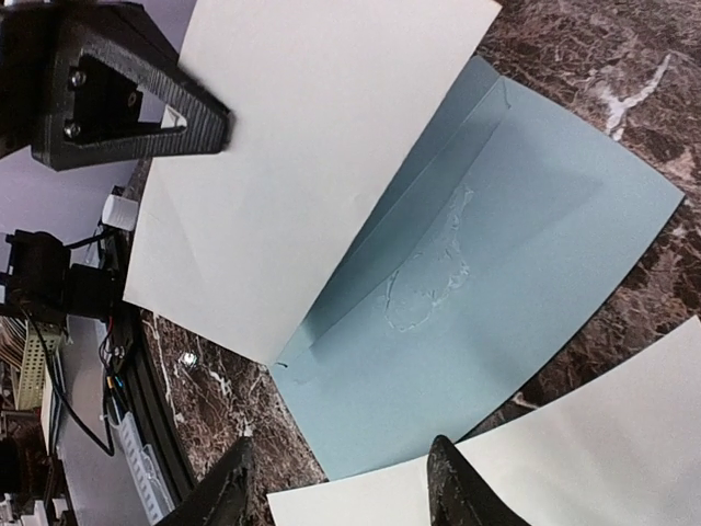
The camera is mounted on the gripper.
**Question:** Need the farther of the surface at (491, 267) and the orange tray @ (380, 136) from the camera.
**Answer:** no orange tray in view

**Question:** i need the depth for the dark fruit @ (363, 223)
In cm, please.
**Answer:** no dark fruit in this image

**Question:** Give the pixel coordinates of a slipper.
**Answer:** slipper not found

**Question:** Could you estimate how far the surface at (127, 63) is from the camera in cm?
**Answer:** 10.2 centimetres

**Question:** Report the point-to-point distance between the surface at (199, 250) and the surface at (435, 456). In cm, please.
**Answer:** 12.1 centimetres

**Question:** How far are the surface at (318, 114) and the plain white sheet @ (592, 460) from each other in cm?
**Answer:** 16.5 centimetres

